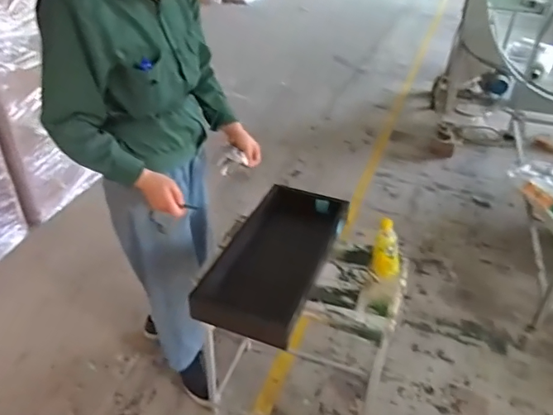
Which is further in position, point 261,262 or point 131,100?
point 261,262

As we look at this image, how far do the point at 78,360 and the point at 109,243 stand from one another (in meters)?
0.56

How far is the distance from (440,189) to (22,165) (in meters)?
2.18

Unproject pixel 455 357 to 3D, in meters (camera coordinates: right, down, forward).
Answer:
(0.657, 0.552, 1.770)

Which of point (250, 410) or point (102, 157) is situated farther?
point (250, 410)

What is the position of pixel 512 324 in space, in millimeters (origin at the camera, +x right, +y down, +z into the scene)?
(932, 461, 1896)

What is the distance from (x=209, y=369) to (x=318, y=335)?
0.58 m

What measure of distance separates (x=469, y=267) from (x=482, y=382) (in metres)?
0.60

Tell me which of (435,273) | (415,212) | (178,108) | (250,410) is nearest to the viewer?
(178,108)

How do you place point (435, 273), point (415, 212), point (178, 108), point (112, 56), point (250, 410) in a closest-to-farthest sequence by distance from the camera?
point (112, 56), point (178, 108), point (250, 410), point (435, 273), point (415, 212)

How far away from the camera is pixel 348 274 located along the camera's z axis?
129.2 centimetres

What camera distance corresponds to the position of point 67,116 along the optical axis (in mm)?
1035

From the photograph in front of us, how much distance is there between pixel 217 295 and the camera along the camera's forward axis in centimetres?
117.8

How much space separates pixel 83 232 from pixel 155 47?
137.7 centimetres

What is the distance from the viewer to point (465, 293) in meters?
2.08

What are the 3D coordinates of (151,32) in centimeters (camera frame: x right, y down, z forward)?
(-27.0, -37.8, 103.5)

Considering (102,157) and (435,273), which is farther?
(435,273)

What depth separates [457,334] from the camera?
1881 mm

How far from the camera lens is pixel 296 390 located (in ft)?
5.63

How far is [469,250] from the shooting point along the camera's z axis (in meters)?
2.29

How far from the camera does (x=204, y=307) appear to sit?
115.6cm

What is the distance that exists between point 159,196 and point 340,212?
56.2 centimetres

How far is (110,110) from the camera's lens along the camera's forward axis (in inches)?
42.60
